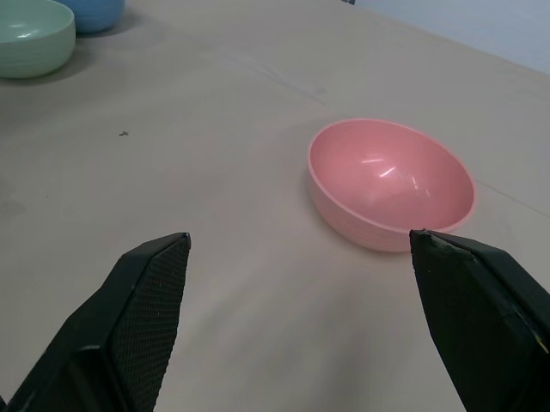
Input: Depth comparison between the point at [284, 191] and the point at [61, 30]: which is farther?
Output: the point at [61, 30]
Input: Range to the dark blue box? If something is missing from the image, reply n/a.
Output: n/a
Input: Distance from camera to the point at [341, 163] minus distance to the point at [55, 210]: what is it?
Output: 41 mm
